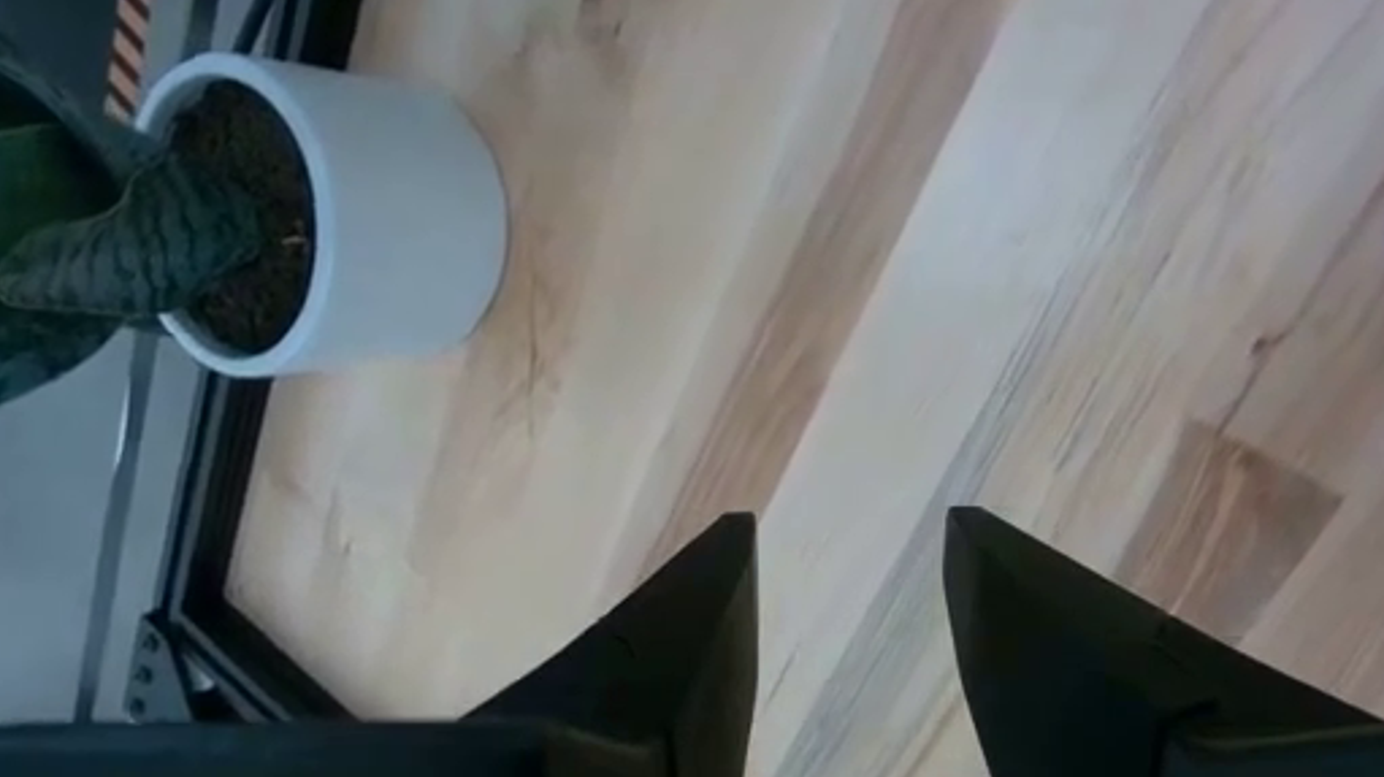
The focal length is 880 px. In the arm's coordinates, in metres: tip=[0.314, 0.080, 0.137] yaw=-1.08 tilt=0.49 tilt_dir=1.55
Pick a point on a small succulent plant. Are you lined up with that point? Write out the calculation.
Small succulent plant: pixel (63, 234)
Where the gripper would land: (1031, 408)
Error right in the picture ~ -0.189 m
Error up in the picture ~ 0.045 m
Picture right, in the arm's axes = (cos(yaw), sin(yaw)) = (cos(-1.08), sin(-1.08)) = (0.471, -0.882)
Picture up, in the arm's axes = (-sin(yaw), cos(yaw)) = (0.882, 0.471)
Move = error right * picture right + error up * picture up = -0.189 * (0.471, -0.882) + 0.045 * (0.882, 0.471) = (-0.049, 0.188) m
Target = tip + move = (0.314, 0.080) + (-0.049, 0.188) = (0.265, 0.268) m
Distance to move = sqrt((-0.049)**2 + 0.188**2) = 0.194 m
Lined up (within 0.02 m)? 0.194 >= 0.02, so no
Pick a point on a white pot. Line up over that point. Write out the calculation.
White pot: pixel (394, 147)
Where the gripper would land: (1031, 408)
Error right in the picture ~ -0.188 m
Error up in the picture ~ 0.078 m
Picture right, in the arm's axes = (cos(yaw), sin(yaw)) = (cos(-1.08), sin(-1.08)) = (0.471, -0.882)
Picture up, in the arm's axes = (-sin(yaw), cos(yaw)) = (0.882, 0.471)
Move = error right * picture right + error up * picture up = -0.188 * (0.471, -0.882) + 0.078 * (0.882, 0.471) = (-0.020, 0.203) m
Target = tip + move = (0.314, 0.080) + (-0.020, 0.203) = (0.294, 0.283) m
Distance to move = sqrt((-0.020)**2 + 0.203**2) = 0.204 m
Lined up before the move (within 0.02 m)? 0.204 >= 0.02, so no
